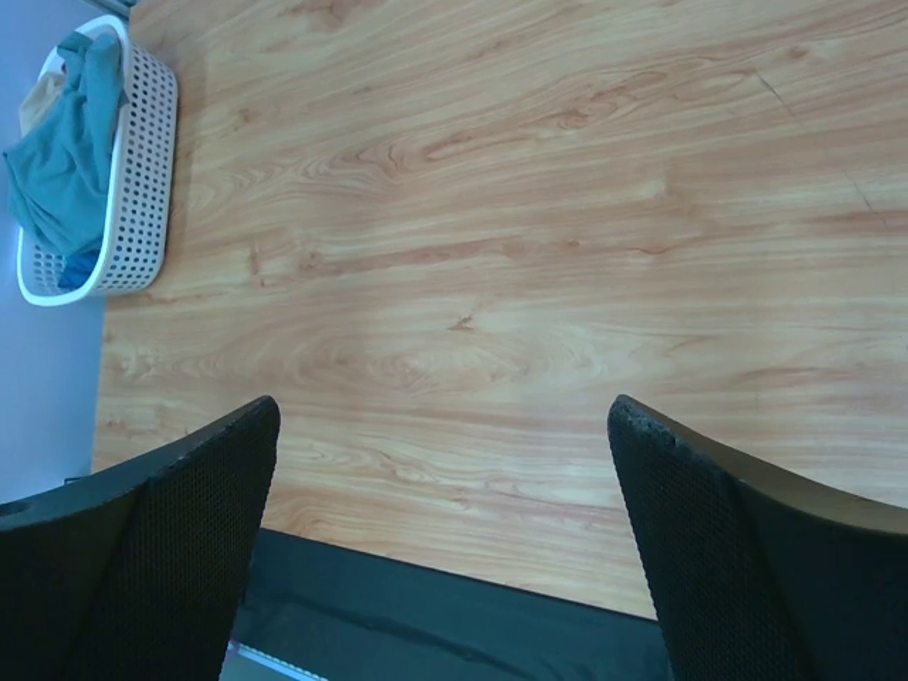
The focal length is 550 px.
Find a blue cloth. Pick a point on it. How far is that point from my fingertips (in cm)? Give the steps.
Where the fingertips would meet: pixel (443, 413), depth ≈ 14.9 cm
Blue cloth: pixel (58, 163), depth ≈ 64.8 cm
Ahead = object depth − fingertip depth = 64.8 − 14.9 = 49.9 cm
Right of the fingertips ≈ -46.4 cm
Down from the fingertips ≈ -22.9 cm
Straight-line distance = √(ahead² + right² + down²) = √(49.9² + (-46.4)² + (-22.9)²) = 71.9 cm
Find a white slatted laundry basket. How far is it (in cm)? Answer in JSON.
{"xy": [131, 258], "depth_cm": 64.9}
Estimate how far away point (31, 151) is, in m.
0.660
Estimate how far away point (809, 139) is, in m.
0.337
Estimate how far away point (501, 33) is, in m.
0.463
